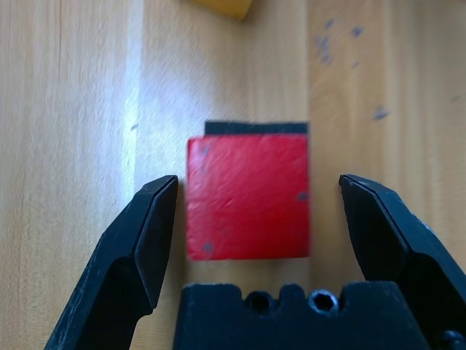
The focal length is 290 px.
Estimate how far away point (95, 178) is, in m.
0.130
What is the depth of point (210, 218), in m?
0.092
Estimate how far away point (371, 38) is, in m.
0.142
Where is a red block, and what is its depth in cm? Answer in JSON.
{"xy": [248, 198], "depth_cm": 9.3}
